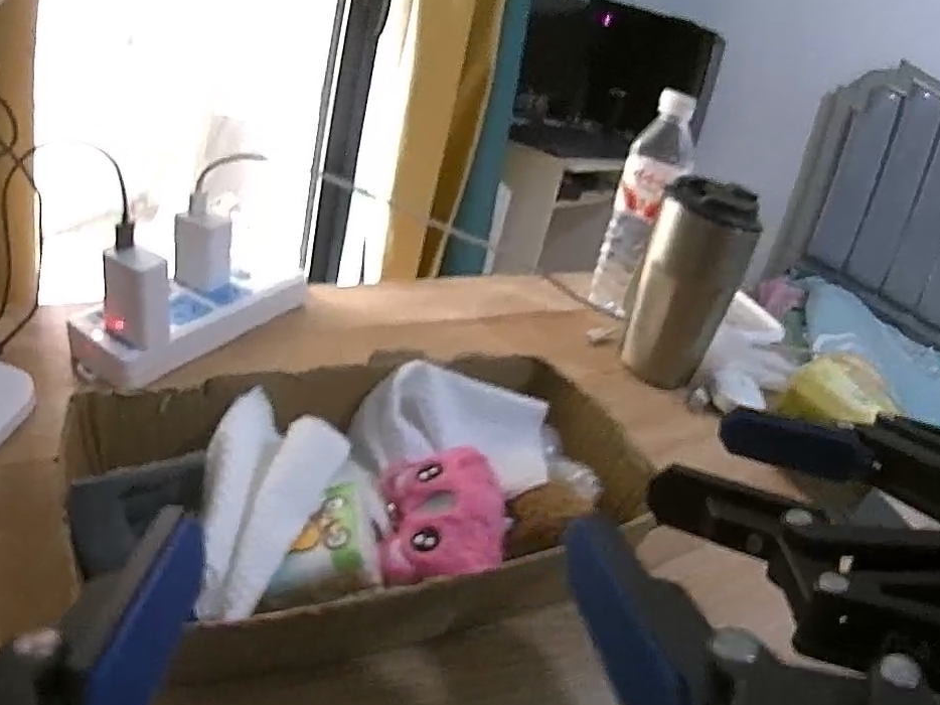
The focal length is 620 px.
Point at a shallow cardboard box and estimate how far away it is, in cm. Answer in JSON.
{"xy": [383, 624], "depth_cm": 22.2}
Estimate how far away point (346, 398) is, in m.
0.310
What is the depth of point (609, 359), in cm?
50.3
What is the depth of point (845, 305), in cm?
139.2
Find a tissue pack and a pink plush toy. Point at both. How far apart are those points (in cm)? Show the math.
Tissue pack: pixel (328, 549), depth ≈ 21.8 cm
Pink plush toy: pixel (444, 514), depth ≈ 24.8 cm
Offset across the image ≈ 4.6 cm
Depth offset = 24.8 - 21.8 = 3.0 cm
Distance = sqrt(offset across the image^2 + depth offset^2) = sqrt(4.6^2 + 3.0^2) = 5.5 cm
